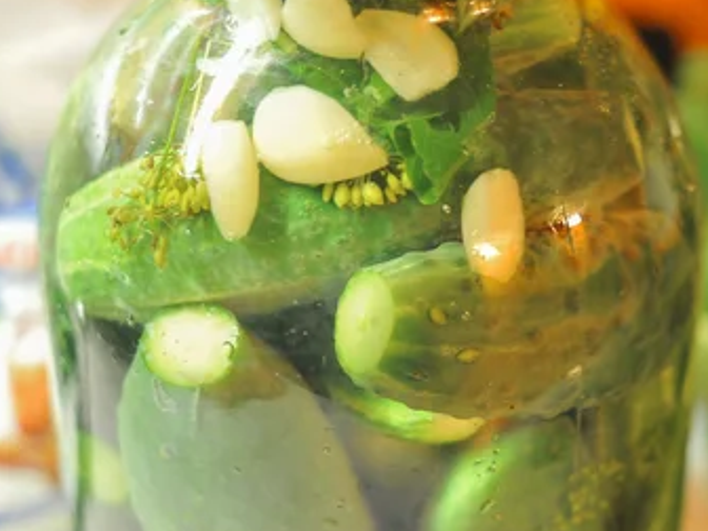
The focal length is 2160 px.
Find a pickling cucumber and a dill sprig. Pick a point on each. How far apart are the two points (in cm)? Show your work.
Pickling cucumber: at (220, 264), depth ≈ 45.2 cm
Dill sprig: at (165, 180), depth ≈ 46.1 cm
Difference in the image plane ≈ 2.2 cm
Depth difference = 46.1 − 45.2 = 0.9 cm
Total distance = √(difference in the image plane² + depth difference²) = √(2.2² + 0.9²) = 2.4 cm
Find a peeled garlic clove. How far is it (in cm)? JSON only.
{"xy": [312, 138], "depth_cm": 44.7}
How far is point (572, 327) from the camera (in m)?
0.469
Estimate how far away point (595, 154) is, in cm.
48.3
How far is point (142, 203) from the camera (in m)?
0.462
